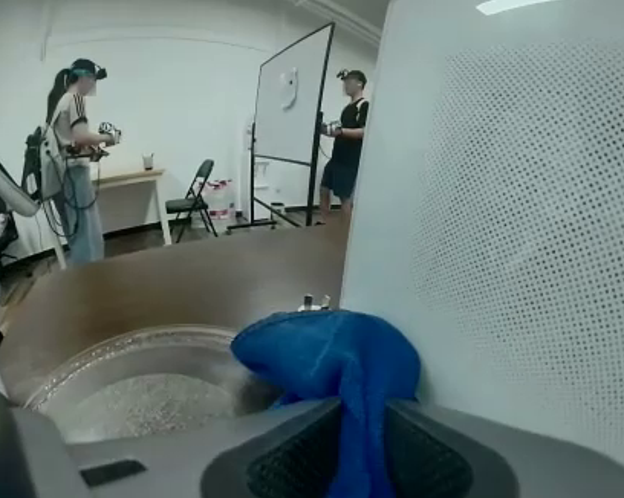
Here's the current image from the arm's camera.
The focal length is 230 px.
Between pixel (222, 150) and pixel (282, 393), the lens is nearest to pixel (282, 393).
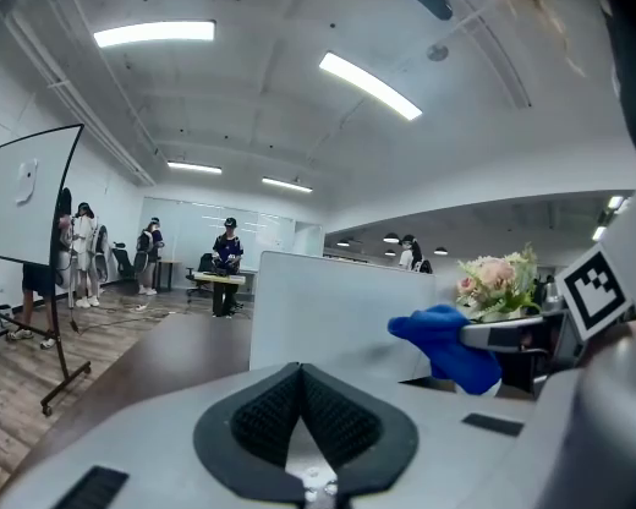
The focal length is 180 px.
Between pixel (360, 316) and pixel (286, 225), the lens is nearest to pixel (360, 316).
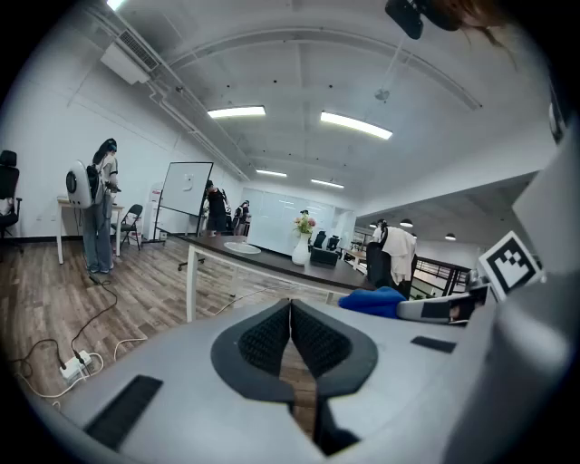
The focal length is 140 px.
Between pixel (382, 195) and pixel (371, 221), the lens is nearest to pixel (382, 195).
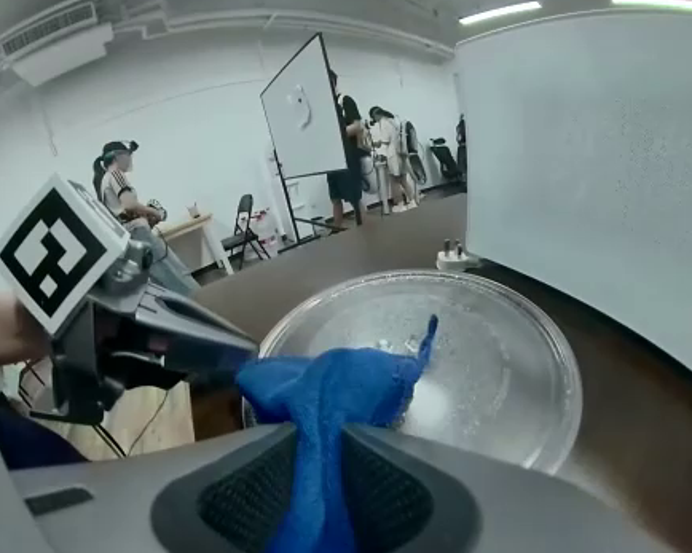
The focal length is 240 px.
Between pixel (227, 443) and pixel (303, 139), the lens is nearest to pixel (227, 443).
